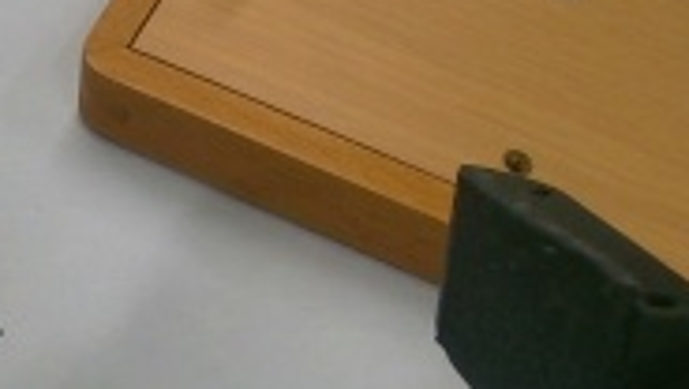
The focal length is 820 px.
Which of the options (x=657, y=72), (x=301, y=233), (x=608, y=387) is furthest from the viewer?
(x=657, y=72)

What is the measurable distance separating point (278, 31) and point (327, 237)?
0.043 meters

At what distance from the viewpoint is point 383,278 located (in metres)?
0.170

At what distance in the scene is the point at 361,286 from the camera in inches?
6.59

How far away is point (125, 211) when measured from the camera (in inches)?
6.30

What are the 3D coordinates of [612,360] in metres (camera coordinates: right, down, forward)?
(0.025, 0.016, 0.084)

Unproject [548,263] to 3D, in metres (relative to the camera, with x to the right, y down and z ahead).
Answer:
(0.021, 0.008, 0.094)

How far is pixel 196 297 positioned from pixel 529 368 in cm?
7.6

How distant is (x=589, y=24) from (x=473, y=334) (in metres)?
0.110

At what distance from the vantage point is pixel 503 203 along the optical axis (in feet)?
0.334

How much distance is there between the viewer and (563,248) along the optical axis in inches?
3.60

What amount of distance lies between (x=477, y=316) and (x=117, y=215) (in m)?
0.082

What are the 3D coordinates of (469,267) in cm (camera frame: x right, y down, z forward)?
(1.5, 0.9, 10.7)

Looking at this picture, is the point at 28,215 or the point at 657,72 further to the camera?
the point at 657,72

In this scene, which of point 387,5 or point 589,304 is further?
point 387,5

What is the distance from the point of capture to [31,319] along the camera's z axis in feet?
0.462

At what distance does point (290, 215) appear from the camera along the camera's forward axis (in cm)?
16.6

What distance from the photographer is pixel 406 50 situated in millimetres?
175

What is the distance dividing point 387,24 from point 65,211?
78 mm

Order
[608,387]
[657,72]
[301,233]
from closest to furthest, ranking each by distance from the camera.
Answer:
[608,387], [301,233], [657,72]

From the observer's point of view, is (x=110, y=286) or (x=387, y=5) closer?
(x=110, y=286)

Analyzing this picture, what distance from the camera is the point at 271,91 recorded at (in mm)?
159
